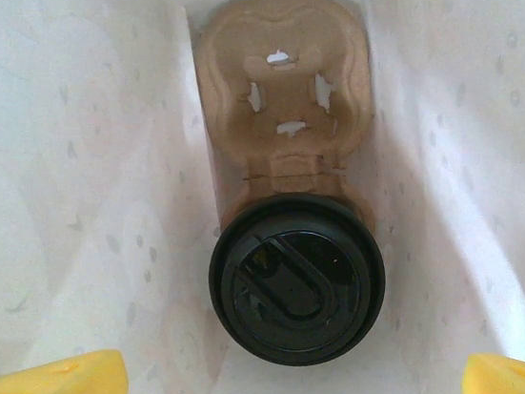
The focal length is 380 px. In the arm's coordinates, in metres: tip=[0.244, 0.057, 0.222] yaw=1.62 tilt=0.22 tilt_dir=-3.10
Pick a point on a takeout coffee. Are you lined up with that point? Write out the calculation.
Takeout coffee: pixel (297, 291)
Where the gripper would land: (295, 268)
Gap right in the picture ≈ 0.001 m
Gap up in the picture ≈ -0.011 m
Picture right, in the arm's axes = (cos(yaw), sin(yaw)) = (cos(1.62), sin(1.62)) = (-0.049, 0.999)
Picture up, in the arm's axes = (-sin(yaw), cos(yaw)) = (-0.999, -0.049)
Move = gap right * picture right + gap up * picture up = 0.001 * (-0.049, 0.999) + (-0.011) * (-0.999, -0.049) = (0.011, 0.002) m
New position = tip + move = (0.244, 0.057) + (0.011, 0.002) = (0.255, 0.059) m
Length of the move = sqrt(0.011^2 + 0.002^2) = 0.011 m
Lined up (within 0.02 m)? 0.011 < 0.02, so yes
